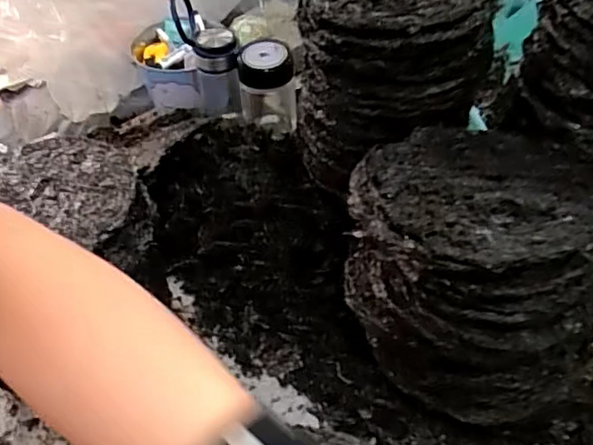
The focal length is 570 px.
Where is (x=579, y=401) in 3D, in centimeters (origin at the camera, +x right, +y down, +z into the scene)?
(29.5, 18.7, 60.9)

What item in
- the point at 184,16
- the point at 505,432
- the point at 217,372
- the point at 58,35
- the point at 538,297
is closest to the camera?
the point at 217,372

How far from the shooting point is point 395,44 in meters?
0.556

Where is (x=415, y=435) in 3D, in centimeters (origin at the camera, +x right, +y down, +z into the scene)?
(12.0, 21.5, 58.0)

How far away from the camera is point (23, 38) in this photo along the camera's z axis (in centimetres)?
81.5

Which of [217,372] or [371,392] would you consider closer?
[217,372]

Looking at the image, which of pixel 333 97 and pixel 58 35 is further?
pixel 58 35

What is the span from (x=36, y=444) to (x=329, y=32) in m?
0.537

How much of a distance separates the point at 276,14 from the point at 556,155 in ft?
1.960

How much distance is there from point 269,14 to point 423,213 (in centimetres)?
64.3

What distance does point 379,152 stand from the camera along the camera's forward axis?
56.7cm

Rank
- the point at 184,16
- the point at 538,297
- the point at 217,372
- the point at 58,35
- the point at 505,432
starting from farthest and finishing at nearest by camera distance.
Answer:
the point at 184,16, the point at 58,35, the point at 505,432, the point at 538,297, the point at 217,372

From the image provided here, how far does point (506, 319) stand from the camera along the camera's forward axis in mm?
477

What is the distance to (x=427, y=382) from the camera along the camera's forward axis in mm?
564

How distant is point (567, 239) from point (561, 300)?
0.168 feet

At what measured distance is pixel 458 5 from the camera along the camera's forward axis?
0.571m

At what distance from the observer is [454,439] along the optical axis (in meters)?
0.576

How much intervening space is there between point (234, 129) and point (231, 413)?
0.605 m

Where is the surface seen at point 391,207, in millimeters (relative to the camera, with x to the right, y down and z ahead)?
(83, -13, 507)

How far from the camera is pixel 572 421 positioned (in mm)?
588

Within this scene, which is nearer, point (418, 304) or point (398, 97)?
point (418, 304)

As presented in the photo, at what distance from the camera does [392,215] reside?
50.0 centimetres

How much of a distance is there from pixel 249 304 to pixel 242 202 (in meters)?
0.134
